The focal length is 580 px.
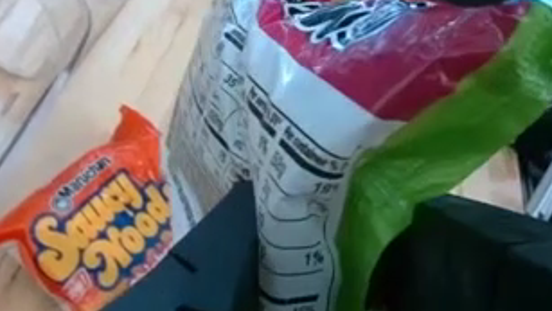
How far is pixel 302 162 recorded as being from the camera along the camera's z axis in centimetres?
8.5

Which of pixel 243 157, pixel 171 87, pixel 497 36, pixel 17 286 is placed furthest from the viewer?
pixel 171 87

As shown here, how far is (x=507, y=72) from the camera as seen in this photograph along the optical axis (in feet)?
0.268

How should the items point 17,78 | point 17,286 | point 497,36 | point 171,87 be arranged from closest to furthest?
1. point 497,36
2. point 17,286
3. point 17,78
4. point 171,87

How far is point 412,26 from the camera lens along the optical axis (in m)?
0.085

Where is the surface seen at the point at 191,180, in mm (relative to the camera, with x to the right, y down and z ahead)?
(-18, 5, 125)

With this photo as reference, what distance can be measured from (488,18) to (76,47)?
37.8cm

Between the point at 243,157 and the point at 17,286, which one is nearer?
the point at 243,157

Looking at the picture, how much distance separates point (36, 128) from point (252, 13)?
0.298 metres

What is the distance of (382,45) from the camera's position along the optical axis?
8.4 cm

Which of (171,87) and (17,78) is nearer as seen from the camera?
(17,78)

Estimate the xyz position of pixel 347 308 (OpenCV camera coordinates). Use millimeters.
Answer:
(11, 23, 92)

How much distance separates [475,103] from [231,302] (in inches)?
1.77

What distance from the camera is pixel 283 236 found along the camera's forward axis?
0.282 feet

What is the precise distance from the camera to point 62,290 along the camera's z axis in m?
0.288

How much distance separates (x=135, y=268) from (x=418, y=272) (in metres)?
0.251

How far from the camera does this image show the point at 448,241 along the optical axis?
7.8cm

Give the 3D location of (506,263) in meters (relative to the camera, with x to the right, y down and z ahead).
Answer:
(0.025, 0.012, 0.065)

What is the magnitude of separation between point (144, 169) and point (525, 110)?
0.932 feet

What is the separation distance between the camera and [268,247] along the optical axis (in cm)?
8.6

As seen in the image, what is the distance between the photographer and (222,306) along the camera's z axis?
0.206ft

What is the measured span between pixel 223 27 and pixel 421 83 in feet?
0.150

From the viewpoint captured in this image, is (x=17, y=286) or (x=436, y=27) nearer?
(x=436, y=27)
